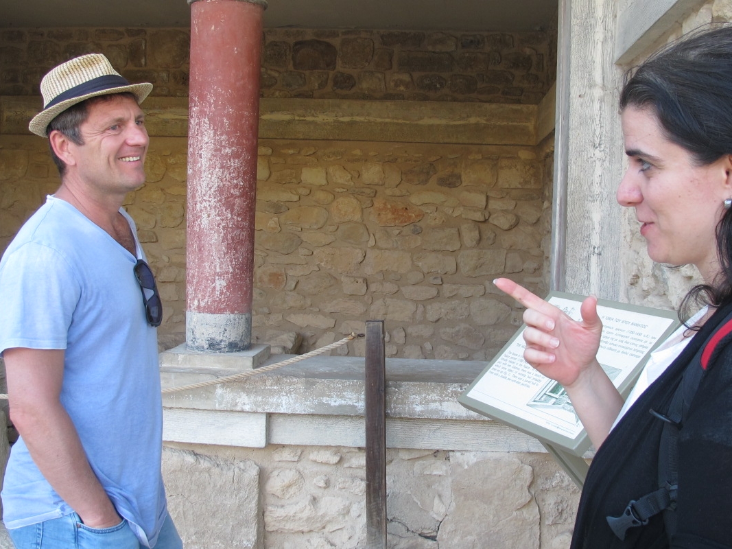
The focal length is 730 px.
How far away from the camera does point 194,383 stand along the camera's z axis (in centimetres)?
269

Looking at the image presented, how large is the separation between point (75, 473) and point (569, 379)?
0.97m

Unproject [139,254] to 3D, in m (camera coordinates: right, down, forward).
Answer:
(-0.56, -0.05, 1.82)

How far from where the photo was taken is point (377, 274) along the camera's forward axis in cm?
585

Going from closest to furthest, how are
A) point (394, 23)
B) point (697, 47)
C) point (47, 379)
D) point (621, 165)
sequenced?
point (697, 47) → point (47, 379) → point (621, 165) → point (394, 23)

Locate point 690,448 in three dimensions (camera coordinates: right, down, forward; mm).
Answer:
(350, 188, 785)

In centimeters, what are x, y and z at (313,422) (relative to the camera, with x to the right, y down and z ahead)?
(-20, 56, 277)

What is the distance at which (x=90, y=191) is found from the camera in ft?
5.59

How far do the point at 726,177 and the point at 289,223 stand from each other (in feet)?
16.7

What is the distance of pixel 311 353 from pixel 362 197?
3.30 metres

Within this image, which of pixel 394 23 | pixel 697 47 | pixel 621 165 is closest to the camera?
pixel 697 47

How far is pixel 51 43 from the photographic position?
5968mm

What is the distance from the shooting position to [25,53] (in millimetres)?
6000

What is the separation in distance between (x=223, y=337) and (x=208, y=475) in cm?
53

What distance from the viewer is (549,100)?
5.07 meters

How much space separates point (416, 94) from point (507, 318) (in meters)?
1.90

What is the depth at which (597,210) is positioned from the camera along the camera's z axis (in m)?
2.66

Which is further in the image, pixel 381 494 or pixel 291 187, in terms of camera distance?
pixel 291 187

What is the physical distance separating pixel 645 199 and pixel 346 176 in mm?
4871

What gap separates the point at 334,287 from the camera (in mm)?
5888

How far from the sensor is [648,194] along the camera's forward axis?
98 centimetres

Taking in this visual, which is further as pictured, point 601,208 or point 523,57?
point 523,57

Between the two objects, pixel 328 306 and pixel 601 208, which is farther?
pixel 328 306
